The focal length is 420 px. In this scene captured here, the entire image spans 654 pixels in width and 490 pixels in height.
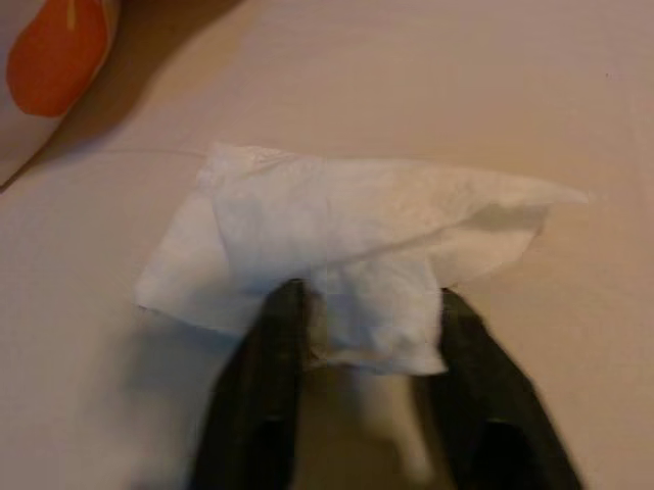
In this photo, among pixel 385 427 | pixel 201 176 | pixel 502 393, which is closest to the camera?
pixel 502 393

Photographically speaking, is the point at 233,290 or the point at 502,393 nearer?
the point at 502,393

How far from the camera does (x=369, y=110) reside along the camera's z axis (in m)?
0.135

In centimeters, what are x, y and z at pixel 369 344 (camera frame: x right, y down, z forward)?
(0.8, 2.2, 8.4)

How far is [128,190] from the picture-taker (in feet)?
0.437

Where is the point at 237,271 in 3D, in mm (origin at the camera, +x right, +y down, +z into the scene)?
(-24, 8, 108)

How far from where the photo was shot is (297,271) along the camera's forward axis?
3.95 inches

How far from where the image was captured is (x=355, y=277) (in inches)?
3.62

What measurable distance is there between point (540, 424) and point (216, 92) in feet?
0.453

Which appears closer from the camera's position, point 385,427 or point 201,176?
point 385,427

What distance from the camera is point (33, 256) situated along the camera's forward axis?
4.87 inches

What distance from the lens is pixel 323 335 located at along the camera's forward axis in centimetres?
9.4

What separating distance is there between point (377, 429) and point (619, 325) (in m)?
0.064

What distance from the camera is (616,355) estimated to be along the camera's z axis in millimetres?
96

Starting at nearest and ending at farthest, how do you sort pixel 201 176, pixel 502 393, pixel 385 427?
1. pixel 502 393
2. pixel 385 427
3. pixel 201 176

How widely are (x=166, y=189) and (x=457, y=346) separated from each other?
0.329 feet

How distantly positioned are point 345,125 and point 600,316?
89mm

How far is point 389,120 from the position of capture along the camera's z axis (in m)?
0.132

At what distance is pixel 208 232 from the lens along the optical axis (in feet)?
0.375

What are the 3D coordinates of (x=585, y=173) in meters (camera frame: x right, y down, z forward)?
(0.073, -0.019, 0.118)

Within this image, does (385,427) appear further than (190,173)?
No

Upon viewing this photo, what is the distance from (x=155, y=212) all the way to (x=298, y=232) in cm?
5.4
